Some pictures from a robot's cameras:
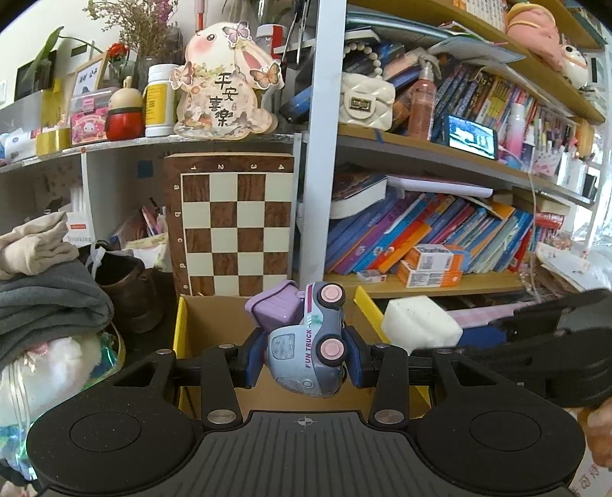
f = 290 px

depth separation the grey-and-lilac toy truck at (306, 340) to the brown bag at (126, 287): 19 centimeters
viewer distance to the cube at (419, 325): 19 centimeters
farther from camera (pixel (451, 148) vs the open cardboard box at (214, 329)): Pixel (451, 148)
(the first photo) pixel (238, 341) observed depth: 37 centimeters
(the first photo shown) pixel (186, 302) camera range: 33 centimeters
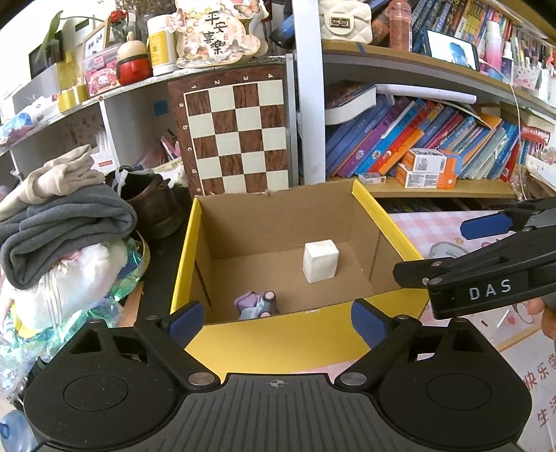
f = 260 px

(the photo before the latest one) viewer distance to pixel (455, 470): 4 centimeters
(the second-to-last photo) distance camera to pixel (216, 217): 31 centimeters
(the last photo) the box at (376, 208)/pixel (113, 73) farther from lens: Pixel (113, 73)
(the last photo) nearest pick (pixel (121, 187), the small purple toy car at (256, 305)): The small purple toy car at (256, 305)
